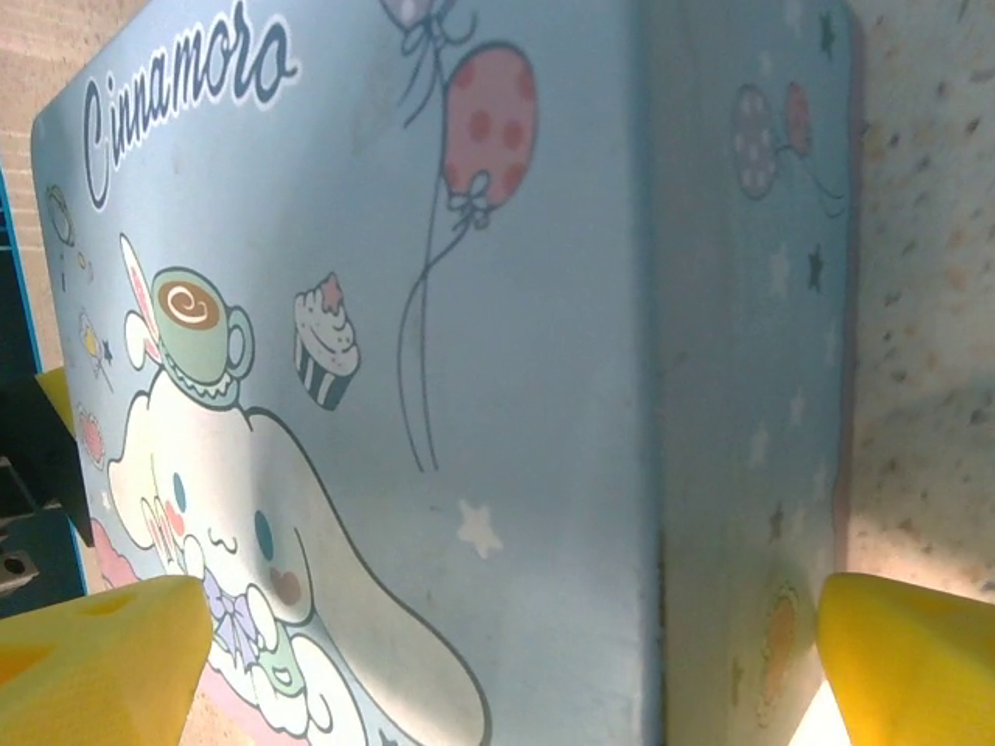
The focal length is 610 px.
Which direction and how far sideways to align the fingertips with the cartoon-printed tin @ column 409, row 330 in cm?
Left by 1.1 centimetres
To have my jaws aim straight at the cartoon-printed tin, which way in my camera view: up or down?
Up
